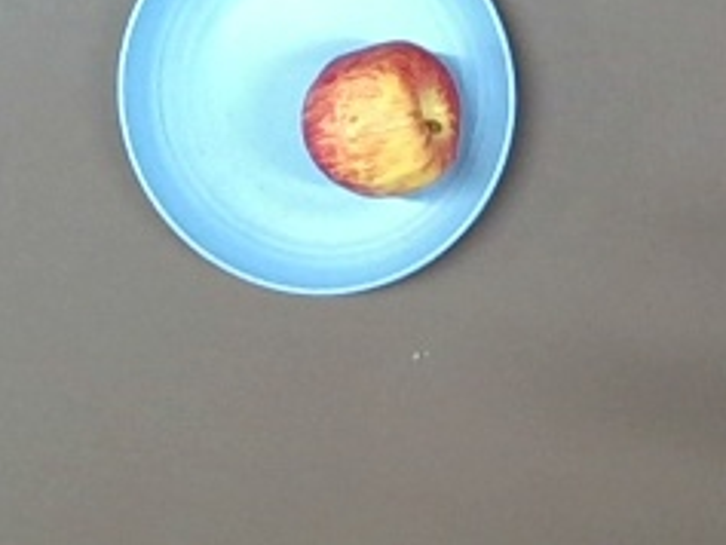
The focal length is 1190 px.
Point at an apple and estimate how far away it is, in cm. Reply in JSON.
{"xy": [387, 120], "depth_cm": 54.0}
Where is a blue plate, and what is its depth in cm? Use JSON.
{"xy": [222, 56], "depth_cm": 60.7}
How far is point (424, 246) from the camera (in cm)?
60.2
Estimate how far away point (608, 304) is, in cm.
62.1
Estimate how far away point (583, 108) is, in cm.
60.6
